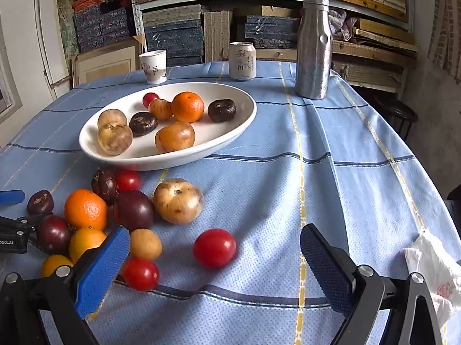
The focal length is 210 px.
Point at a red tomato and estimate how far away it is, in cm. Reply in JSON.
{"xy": [215, 247], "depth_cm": 14.0}
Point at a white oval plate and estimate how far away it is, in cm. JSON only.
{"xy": [209, 142], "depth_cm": 20.4}
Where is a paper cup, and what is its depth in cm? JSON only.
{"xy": [154, 61], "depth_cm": 47.0}
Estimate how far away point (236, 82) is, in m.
0.47
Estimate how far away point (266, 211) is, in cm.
18.6
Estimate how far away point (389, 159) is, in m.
0.22
